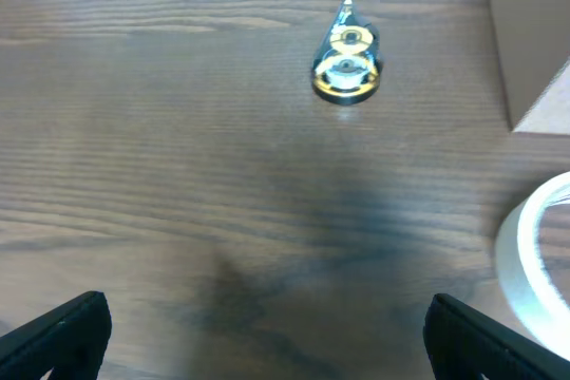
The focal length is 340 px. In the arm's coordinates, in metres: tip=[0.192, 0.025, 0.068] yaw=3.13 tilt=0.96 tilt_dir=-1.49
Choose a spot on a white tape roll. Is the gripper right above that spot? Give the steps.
White tape roll: at (555, 325)
Where the gripper would land: (284, 339)
Gap right in the picture: about 0.109 m
Gap up in the picture: about 0.002 m
Picture right, in the arm's axes = (cos(yaw), sin(yaw)) = (cos(3.13), sin(3.13)) = (-1.000, 0.012)
Picture up, in the arm's axes = (-sin(yaw), cos(yaw)) = (-0.012, -1.000)
Move = gap right * picture right + gap up * picture up = 0.109 * (-1.000, 0.012) + 0.002 * (-0.012, -1.000) = (-0.109, -0.001) m
Goal = tip + move = (0.192, 0.025) + (-0.109, -0.001) = (0.083, 0.024) m
Length of the move = sqrt((-0.109)^2 + (-0.001)^2) = 0.109 m
Lined up (within 0.02 m)? 0.109 >= 0.02, so no
